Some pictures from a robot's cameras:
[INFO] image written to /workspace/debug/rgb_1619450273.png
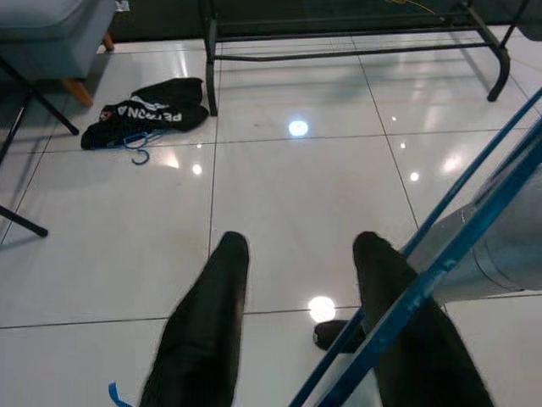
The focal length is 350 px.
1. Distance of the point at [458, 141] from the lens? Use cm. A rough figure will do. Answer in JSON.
{"result_cm": 113}
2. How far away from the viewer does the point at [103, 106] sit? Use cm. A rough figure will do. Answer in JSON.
{"result_cm": 114}
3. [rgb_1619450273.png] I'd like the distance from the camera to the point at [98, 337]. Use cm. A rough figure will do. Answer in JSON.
{"result_cm": 75}
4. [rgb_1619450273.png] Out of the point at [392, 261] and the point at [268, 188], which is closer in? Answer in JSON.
{"result": "point at [392, 261]"}
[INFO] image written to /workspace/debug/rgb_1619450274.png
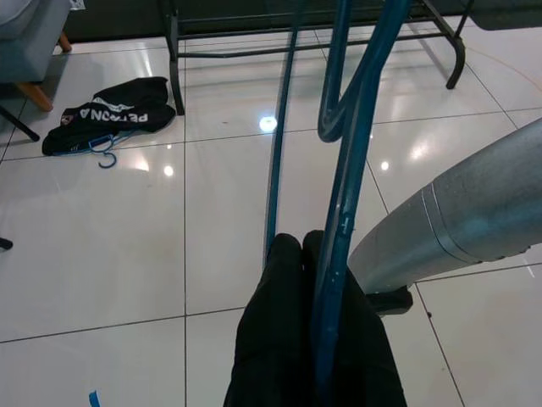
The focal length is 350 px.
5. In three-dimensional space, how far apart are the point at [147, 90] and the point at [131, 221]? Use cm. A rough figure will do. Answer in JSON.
{"result_cm": 48}
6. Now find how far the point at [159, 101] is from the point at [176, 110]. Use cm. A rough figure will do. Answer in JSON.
{"result_cm": 6}
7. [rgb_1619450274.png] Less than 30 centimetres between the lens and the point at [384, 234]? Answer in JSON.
{"result": false}
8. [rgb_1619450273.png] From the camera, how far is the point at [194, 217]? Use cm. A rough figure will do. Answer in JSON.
{"result_cm": 92}
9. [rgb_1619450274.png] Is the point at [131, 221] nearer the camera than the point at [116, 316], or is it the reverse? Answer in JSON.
{"result": "point at [116, 316]"}
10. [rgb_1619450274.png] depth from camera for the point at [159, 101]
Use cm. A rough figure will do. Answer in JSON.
{"result_cm": 112}
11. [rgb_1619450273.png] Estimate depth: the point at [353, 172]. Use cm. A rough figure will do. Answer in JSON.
{"result_cm": 103}
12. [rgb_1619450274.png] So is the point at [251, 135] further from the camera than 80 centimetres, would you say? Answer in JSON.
{"result": true}
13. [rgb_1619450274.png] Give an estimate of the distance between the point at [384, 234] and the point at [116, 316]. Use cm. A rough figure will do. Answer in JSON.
{"result_cm": 65}
